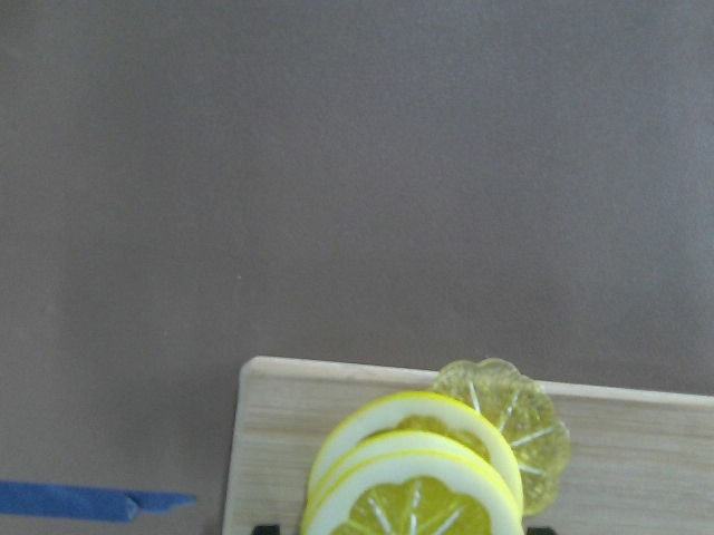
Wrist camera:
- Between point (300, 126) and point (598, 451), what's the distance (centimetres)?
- 13.9 cm
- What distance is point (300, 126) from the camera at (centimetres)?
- 17.3 cm
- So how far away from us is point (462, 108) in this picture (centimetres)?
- 17.6 cm
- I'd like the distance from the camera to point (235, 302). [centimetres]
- 16.8 cm
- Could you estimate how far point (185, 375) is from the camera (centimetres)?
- 16.6 cm
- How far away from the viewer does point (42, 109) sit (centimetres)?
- 17.0 cm
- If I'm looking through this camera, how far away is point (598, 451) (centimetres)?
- 15.4 cm
